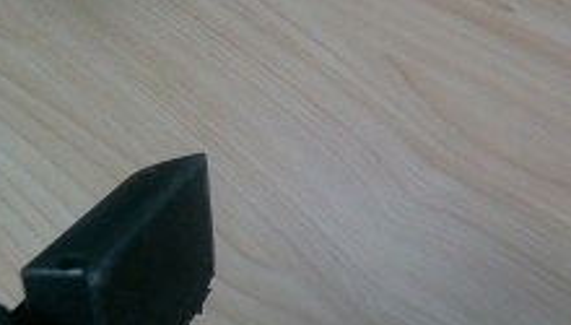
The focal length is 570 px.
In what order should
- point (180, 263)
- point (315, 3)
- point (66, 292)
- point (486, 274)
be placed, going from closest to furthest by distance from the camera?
point (66, 292) < point (180, 263) < point (486, 274) < point (315, 3)

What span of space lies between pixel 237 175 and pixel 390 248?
0.06 metres

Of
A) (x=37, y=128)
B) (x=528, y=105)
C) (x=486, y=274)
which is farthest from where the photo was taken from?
(x=37, y=128)

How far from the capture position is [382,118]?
20.7 centimetres

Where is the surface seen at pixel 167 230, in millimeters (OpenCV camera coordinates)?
(-16, 10, 84)

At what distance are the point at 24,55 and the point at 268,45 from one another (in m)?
0.10

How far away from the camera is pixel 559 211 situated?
175 millimetres

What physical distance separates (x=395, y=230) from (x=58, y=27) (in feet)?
0.56

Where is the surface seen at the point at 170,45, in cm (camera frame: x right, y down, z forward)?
(-4.7, -4.8, 24.3)

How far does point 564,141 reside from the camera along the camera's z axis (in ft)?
0.63

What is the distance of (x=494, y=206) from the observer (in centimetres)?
17.9

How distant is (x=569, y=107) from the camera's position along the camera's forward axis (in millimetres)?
199

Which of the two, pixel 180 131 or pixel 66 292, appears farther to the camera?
pixel 180 131

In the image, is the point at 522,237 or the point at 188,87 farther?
the point at 188,87

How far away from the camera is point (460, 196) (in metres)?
0.18

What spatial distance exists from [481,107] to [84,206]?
144mm

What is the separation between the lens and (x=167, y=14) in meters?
0.26

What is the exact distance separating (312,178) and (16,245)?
3.80 inches

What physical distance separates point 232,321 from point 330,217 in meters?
0.04

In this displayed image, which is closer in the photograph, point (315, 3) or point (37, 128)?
point (37, 128)

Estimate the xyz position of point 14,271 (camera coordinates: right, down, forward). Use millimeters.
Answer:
(-83, 34, 189)

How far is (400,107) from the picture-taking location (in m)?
0.21

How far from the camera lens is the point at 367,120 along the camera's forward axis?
208 mm
